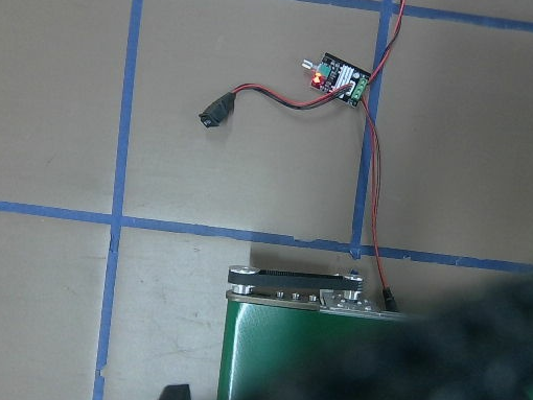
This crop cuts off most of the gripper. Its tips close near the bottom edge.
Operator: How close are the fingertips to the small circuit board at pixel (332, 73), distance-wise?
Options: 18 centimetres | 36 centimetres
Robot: 36 centimetres
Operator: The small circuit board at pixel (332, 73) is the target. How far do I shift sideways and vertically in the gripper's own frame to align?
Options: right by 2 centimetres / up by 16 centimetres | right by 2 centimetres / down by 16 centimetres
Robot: right by 2 centimetres / up by 16 centimetres
